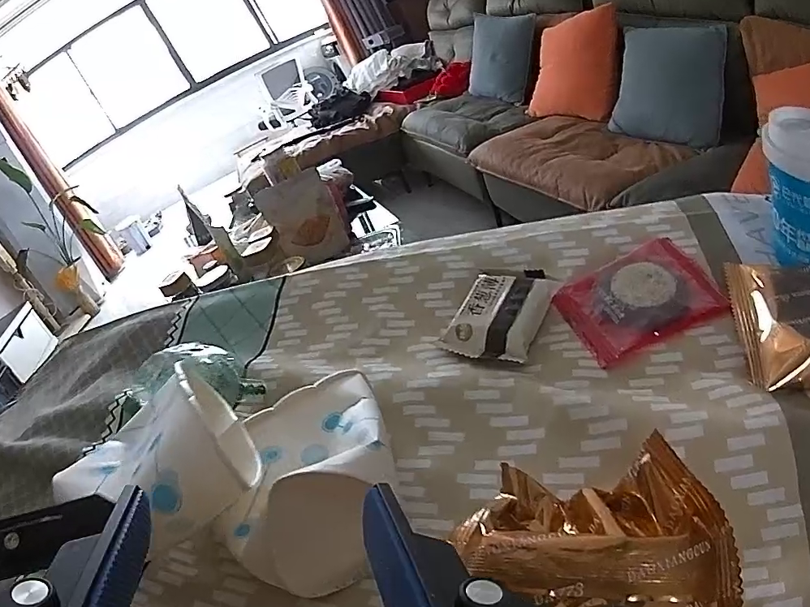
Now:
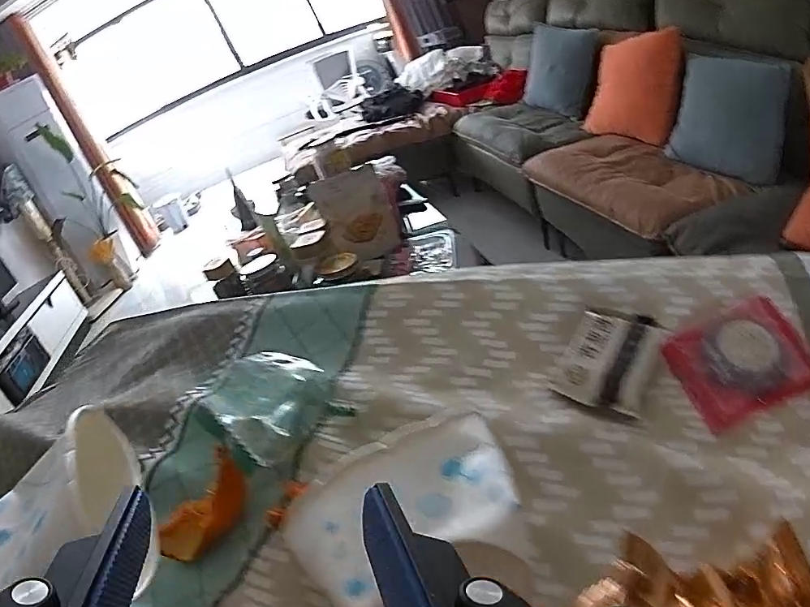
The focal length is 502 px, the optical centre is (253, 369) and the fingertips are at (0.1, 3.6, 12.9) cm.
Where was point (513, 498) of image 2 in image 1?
[375, 437]
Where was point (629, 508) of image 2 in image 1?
[514, 446]
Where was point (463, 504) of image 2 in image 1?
[336, 450]
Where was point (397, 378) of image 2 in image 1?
[303, 356]
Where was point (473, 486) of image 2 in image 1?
[346, 433]
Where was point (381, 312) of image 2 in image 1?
[291, 299]
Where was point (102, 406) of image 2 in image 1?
[53, 411]
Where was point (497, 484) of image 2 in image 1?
[364, 428]
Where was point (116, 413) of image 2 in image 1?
[64, 416]
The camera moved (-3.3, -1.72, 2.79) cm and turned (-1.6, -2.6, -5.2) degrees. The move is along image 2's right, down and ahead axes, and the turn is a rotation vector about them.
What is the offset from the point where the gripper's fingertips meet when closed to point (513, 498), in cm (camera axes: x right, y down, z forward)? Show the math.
Same point in image 1: (375, 437)
Lens distortion: too large to triangulate
Depth ≈ 13.6 cm
Right of the camera ≈ 8.0 cm
Down from the camera ≈ 4.0 cm
Offset = (right, down, depth) - fingertips = (8.0, 4.0, 13.6) - (0.1, 3.6, 12.9) = (7.9, 0.4, 0.7) cm
If I closed now, would that point be between the fingertips? no
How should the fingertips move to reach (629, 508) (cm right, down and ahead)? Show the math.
Same point in image 1: (514, 446)
Lens distortion: too large to triangulate
Depth ≈ 13.9 cm
Right of the camera ≈ 13.7 cm
Down from the camera ≈ 5.1 cm
Offset = (right, down, depth) - fingertips = (13.7, 5.1, 13.9) - (0.1, 3.6, 12.9) = (13.6, 1.5, 1.0) cm
If I closed now, would that point be between the fingertips? no
